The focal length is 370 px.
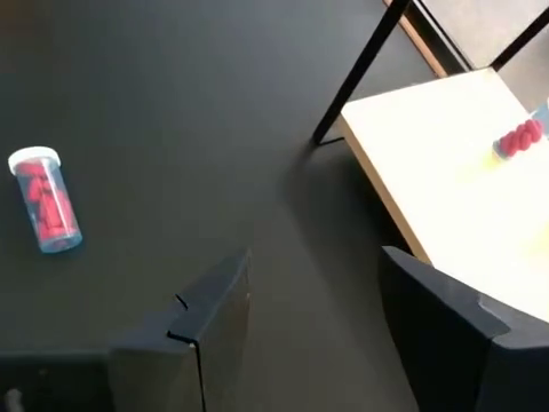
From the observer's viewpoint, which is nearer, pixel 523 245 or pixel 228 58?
pixel 523 245

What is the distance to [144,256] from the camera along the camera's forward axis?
0.245 metres

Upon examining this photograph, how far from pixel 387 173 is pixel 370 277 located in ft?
0.261

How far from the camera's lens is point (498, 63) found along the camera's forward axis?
0.354 meters

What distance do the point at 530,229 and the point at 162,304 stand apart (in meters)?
0.279

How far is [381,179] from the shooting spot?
0.268 metres

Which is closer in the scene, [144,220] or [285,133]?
[144,220]

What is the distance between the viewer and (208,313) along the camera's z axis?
0.068m

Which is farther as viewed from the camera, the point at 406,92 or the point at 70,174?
the point at 406,92

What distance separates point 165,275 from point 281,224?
0.090 meters

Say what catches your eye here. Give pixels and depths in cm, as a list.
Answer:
- light-wood shelf [474,195]: 28.4 cm

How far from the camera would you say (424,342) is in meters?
0.078

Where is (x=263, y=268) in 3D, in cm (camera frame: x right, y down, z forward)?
(-0.7, 4.4, 26.3)

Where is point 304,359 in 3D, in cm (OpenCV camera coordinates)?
(2.0, 10.1, 24.4)

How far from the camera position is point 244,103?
1.044 ft

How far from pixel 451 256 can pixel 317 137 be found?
5.56 inches

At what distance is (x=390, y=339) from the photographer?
26.5 centimetres

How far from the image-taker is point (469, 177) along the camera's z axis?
0.952ft
